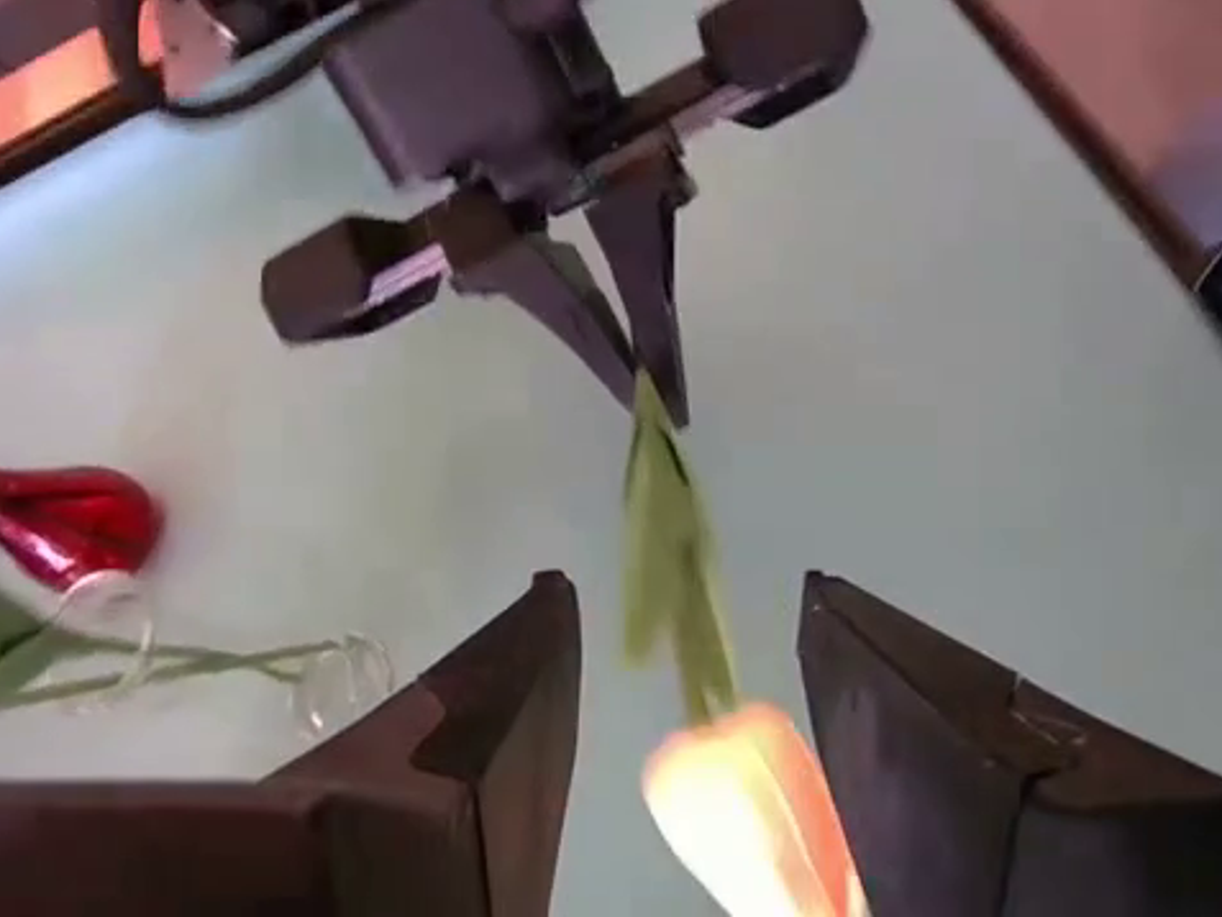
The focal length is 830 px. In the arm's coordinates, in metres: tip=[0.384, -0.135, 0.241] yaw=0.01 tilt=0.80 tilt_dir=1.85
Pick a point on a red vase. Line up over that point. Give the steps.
Red vase: at (73, 518)
Where the gripper would land: (810, 758)
Offset right in the picture ≈ -0.344 m
Offset up in the picture ≈ 0.114 m
Picture right, in the arm's axes = (cos(yaw), sin(yaw)) = (cos(0.01), sin(0.01)) = (1.000, 0.010)
Picture up, in the arm's axes = (-sin(yaw), cos(yaw)) = (-0.010, 1.000)
Move = offset right * picture right + offset up * picture up = -0.344 * (1.000, 0.010) + 0.114 * (-0.010, 1.000) = (-0.345, 0.111) m
New position = tip + move = (0.384, -0.135) + (-0.345, 0.111) = (0.039, -0.024) m
Distance to move = sqrt((-0.345)^2 + 0.111^2) = 0.362 m
Already lined up (within 0.02 m)? 0.362 >= 0.02, so no
